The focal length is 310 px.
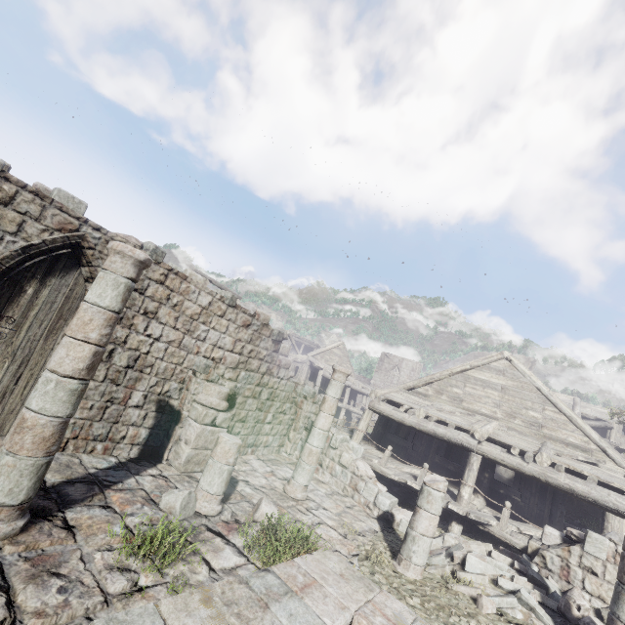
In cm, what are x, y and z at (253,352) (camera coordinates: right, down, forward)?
(-192, 129, 1018)

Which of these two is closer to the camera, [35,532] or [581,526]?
[35,532]

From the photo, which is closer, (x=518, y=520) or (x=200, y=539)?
(x=200, y=539)

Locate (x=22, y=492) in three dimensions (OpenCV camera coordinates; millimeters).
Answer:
(-3623, 2254, 3910)

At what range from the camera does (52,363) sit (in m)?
4.17

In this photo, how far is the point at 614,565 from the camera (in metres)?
7.04

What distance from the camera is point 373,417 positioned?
33406mm

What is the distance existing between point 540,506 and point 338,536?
28.1 feet

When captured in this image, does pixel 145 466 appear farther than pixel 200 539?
Yes

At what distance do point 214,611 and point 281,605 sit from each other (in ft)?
3.42

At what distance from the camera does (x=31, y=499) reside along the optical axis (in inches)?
160

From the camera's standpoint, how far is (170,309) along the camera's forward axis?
7855mm

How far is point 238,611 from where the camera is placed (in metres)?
3.74

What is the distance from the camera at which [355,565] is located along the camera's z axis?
670 centimetres

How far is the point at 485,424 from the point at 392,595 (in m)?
8.29

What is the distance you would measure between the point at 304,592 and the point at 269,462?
6.60 metres

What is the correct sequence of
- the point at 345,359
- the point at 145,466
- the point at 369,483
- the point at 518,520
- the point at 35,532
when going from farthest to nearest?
the point at 345,359, the point at 518,520, the point at 369,483, the point at 145,466, the point at 35,532

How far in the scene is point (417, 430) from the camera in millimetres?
12641

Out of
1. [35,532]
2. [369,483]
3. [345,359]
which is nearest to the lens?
[35,532]

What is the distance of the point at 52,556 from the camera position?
384 centimetres

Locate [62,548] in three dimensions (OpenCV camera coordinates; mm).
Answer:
(-3212, 3036, 4023)

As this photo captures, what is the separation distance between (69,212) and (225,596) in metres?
6.87

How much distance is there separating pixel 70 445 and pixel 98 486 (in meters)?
1.44
